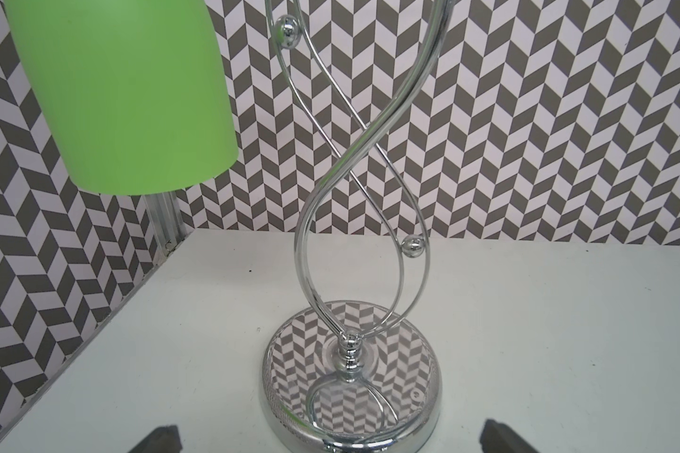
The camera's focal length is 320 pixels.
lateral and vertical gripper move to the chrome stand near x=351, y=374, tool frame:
right 1.2 inches and down 4.2 inches
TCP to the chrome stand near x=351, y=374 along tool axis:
4.8 inches
